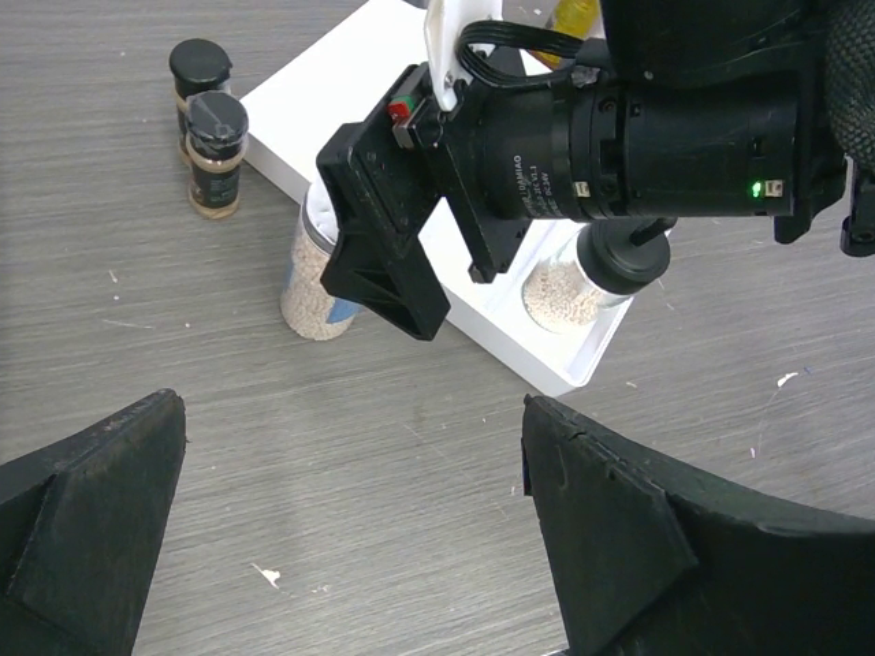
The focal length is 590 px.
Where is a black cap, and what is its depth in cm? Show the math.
Location: (198, 60)
Edges: (172, 73), (227, 56)
Size in the image = √((227 - 172)² + (73 - 56)²) = 58 px
Real size ≈ 3.9 cm
Distance = focal length · real size / size in the image = 590 · 3.9 / 58 = 39.7 cm
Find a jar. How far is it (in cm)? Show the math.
Location: (614, 258)
Edges: (574, 234), (622, 302)
Size in the image = √((622 - 574)² + (302 - 234)²) = 83 px
Real size ≈ 6.1 cm
Distance = focal length · real size / size in the image = 590 · 6.1 / 83 = 43.4 cm
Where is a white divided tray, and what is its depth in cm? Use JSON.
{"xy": [335, 81], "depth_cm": 54.5}
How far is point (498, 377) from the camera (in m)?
0.482
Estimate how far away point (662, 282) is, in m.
0.551
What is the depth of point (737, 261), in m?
0.580
